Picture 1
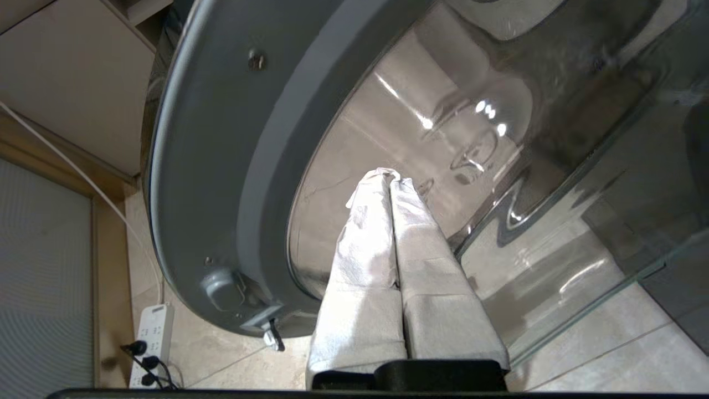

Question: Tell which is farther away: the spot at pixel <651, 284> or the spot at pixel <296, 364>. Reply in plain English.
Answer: Farther: the spot at pixel <296, 364>

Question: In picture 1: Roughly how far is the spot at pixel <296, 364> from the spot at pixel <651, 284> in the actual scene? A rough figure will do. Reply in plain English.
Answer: Looks like 875 mm.

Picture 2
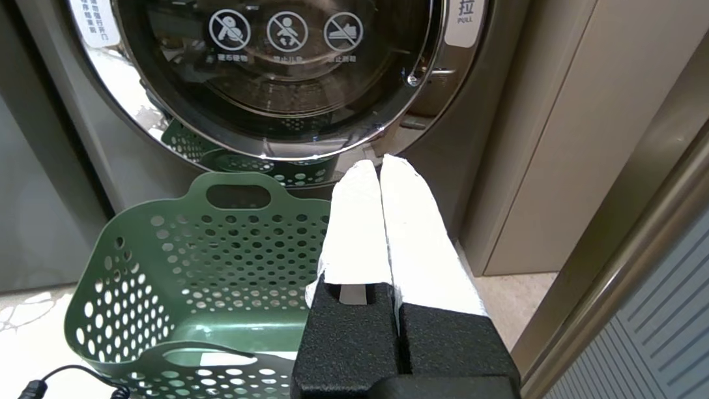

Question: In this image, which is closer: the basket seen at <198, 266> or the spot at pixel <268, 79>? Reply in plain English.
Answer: the spot at pixel <268, 79>

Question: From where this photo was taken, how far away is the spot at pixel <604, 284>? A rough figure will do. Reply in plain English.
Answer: I'd estimate 415 mm.

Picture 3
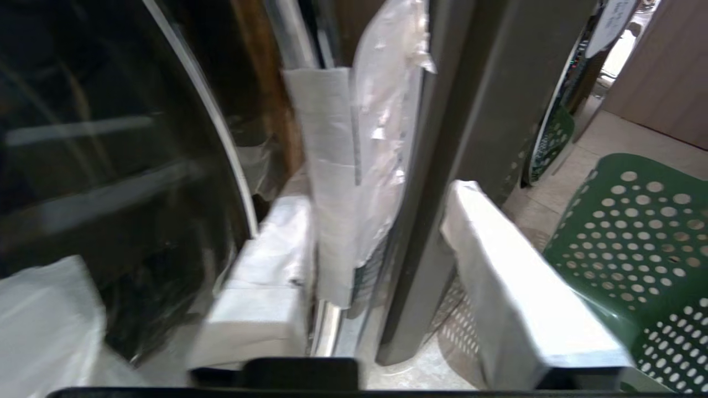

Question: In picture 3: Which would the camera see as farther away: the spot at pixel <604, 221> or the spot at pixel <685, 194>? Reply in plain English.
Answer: The spot at pixel <604, 221> is the more distant one.

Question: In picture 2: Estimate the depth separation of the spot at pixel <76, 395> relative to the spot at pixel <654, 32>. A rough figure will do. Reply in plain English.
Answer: Roughly 150 mm.

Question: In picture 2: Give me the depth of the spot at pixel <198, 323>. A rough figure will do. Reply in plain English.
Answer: It's 826 mm away.

